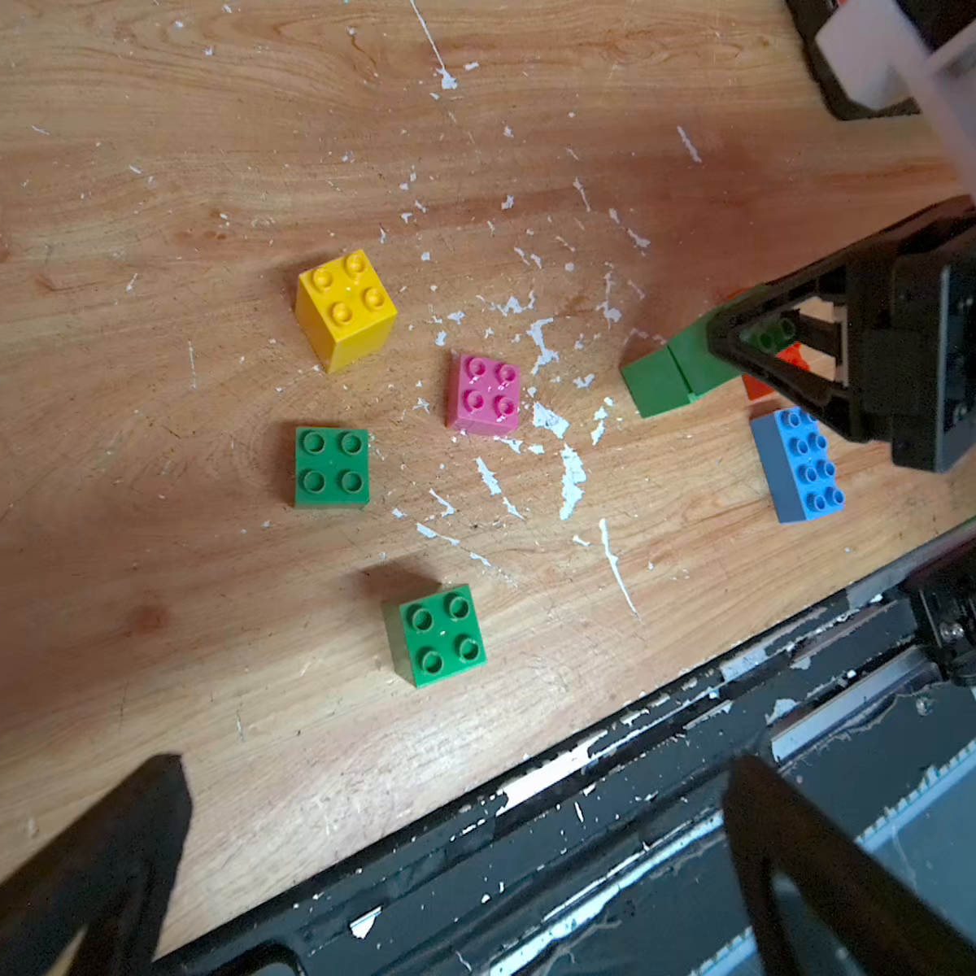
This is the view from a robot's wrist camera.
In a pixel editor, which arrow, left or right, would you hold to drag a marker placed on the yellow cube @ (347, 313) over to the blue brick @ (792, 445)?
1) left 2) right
2
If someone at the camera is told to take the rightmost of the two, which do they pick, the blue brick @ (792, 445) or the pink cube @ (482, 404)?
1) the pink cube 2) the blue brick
2
